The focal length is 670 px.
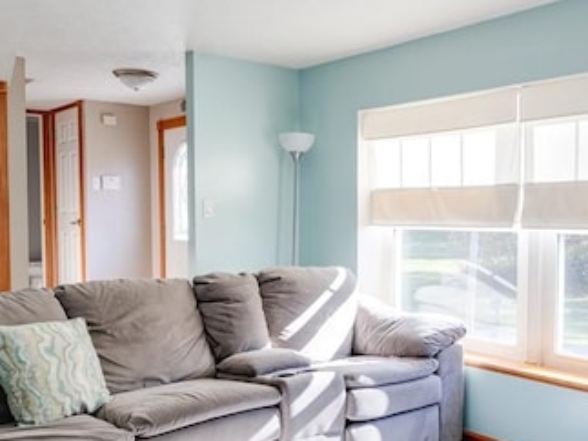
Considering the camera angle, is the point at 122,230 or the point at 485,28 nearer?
the point at 485,28

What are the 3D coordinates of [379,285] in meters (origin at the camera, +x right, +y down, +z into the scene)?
(0.59, 0.44, 4.51)

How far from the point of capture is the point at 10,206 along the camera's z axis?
483 cm

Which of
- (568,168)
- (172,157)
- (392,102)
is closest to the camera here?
(568,168)

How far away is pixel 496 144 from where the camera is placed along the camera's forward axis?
366 cm

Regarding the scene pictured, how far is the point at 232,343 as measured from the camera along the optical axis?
3409 mm

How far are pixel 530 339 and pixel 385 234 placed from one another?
4.41 ft

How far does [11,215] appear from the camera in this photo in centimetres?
484

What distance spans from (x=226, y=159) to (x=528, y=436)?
2624 mm

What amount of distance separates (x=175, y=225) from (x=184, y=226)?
0.53ft

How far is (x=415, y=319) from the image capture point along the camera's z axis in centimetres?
369

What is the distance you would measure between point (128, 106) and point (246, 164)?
277 cm

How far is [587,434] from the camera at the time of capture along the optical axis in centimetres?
302

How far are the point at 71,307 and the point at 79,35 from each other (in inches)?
74.3

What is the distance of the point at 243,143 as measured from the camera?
15.5 ft

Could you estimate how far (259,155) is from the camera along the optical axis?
15.8ft

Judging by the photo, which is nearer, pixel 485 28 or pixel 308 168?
pixel 485 28

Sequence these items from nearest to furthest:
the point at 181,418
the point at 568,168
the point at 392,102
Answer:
the point at 181,418, the point at 568,168, the point at 392,102

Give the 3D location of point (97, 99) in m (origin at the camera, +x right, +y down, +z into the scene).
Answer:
(-1.86, -1.16, 6.75)

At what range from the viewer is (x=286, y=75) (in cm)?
494

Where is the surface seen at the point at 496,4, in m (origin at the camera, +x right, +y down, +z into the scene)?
(1.03, -1.10, 3.32)

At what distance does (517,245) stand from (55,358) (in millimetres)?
2360
